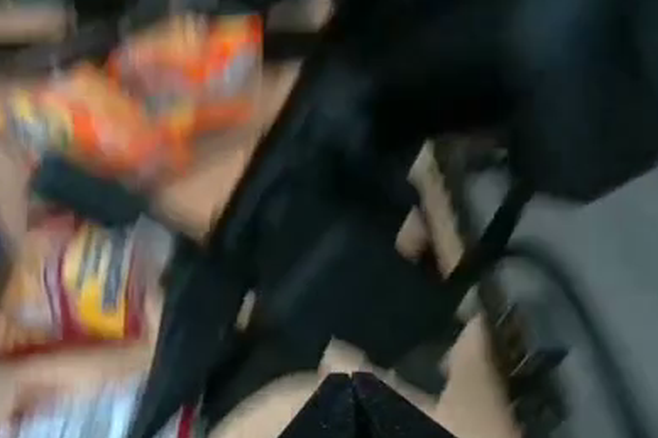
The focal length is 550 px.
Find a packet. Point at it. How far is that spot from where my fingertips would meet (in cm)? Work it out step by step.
Where the fingertips would meet: pixel (346, 393), depth ≈ 11.0 cm
Packet: pixel (71, 306), depth ≈ 41.0 cm
Ahead = object depth - fingertip depth = 41.0 - 11.0 = 30.0 cm
Right of the fingertips ≈ -17.8 cm
Down from the fingertips ≈ -1.2 cm
Straight-line distance = √(ahead² + right² + down²) = √(30.0² + (-17.8)² + (-1.2)²) = 34.9 cm
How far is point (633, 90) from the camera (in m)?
0.15
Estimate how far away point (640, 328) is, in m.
1.43
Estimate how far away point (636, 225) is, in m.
1.66
